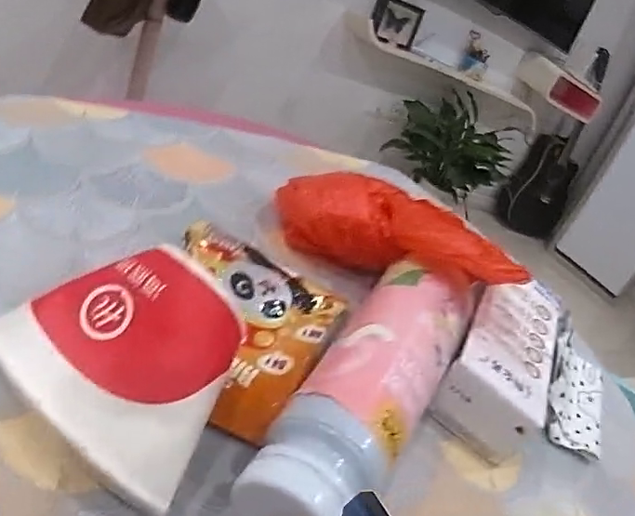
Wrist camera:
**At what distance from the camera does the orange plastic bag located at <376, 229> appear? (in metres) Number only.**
0.29

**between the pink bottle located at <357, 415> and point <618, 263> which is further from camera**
point <618, 263>

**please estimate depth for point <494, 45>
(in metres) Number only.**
2.16

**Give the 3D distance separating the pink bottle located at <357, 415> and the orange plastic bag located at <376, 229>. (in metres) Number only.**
0.12

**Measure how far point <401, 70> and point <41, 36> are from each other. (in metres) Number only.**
1.25

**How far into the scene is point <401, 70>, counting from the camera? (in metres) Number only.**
2.07

